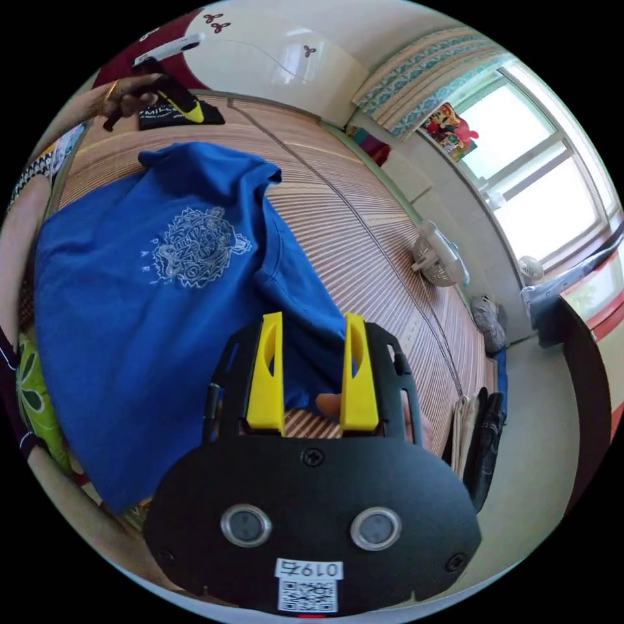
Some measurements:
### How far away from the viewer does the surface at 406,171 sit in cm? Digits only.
143.0

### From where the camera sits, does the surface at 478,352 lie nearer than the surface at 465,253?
yep

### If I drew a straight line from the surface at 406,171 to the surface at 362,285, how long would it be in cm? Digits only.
190.0

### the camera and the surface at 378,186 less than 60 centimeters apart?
nope

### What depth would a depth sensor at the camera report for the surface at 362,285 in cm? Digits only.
49.7

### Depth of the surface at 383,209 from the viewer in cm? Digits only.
92.3

